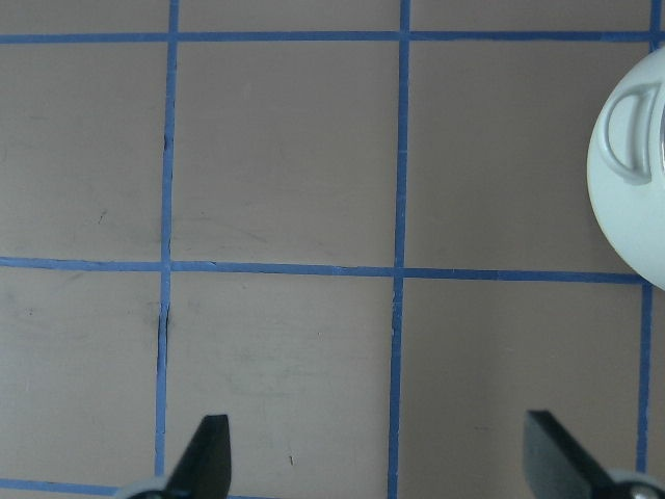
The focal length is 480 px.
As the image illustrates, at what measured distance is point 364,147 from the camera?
0.481 m

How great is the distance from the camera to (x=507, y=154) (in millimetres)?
472

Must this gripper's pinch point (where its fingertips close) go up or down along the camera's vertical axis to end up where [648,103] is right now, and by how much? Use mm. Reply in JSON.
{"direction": "up", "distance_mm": 165}

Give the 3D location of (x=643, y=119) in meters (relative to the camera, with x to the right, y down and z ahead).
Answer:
(0.225, -0.095, 0.351)

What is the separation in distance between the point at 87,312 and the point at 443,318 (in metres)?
0.365

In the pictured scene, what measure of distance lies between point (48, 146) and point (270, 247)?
0.260 meters

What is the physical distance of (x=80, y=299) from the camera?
1.643ft

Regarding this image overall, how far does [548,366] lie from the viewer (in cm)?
46.8

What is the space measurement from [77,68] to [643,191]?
54.3 cm

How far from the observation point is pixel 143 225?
49.6 cm

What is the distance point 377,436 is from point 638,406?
9.96 inches

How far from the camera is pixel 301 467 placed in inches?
19.02

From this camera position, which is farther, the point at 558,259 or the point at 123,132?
the point at 123,132

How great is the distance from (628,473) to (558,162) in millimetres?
308

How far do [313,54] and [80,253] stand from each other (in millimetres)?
316

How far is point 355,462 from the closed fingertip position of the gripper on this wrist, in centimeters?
35.5

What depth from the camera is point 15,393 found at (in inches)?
19.89

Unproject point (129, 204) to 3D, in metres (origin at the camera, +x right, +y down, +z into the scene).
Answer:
(-0.215, -0.046, 0.498)

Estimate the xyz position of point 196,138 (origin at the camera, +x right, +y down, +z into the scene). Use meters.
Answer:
(-0.144, -0.113, 0.493)

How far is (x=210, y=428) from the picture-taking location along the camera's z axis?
5.30 inches

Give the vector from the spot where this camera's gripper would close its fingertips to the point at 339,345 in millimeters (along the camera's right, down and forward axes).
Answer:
(-10, 39, 321)

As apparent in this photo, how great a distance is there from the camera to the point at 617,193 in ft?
1.290

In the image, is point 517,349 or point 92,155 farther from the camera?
point 92,155

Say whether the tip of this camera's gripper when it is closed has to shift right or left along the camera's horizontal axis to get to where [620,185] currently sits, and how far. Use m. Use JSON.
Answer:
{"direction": "right", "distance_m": 0.215}
